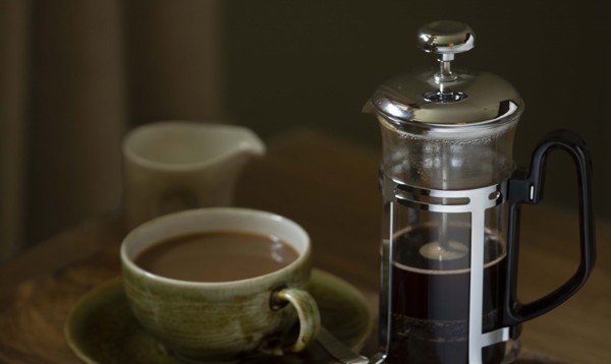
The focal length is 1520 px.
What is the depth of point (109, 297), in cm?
95.8
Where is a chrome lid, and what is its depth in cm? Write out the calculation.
Position in the image: (446, 85)
Opposite edges: (375, 92), (511, 85)
Span in the image = √((511 − 375)² + (92 − 85)²) = 136 px
True span ≈ 7.3 cm
Depth = focal length × true span ÷ span in the image = 1520 × 7.3 ÷ 136 = 81.6 cm
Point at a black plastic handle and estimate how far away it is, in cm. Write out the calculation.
Position in the image: (534, 195)
Opposite edges: (534, 317), (564, 130)
Span in the image = √((564 − 534)² + (317 − 130)²) = 189 px
True span ≈ 10.3 cm
Depth = focal length × true span ÷ span in the image = 1520 × 10.3 ÷ 189 = 82.8 cm
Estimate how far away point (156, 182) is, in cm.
102.2
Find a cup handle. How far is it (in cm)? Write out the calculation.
Position in the image: (303, 317)
Opposite edges: (293, 352), (298, 289)
Span in the image = √((298 − 293)² + (352 − 289)²) = 63 px
True span ≈ 3.5 cm
Depth = focal length × true span ÷ span in the image = 1520 × 3.5 ÷ 63 = 84.4 cm
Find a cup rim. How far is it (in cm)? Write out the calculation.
Position in the image: (216, 211)
Opposite edges: (120, 250), (310, 240)
Span in the image = √((310 − 120)² + (250 − 240)²) = 190 px
True span ≈ 11.0 cm
Depth = focal length × true span ÷ span in the image = 1520 × 11.0 ÷ 190 = 88.0 cm
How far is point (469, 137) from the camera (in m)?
0.809
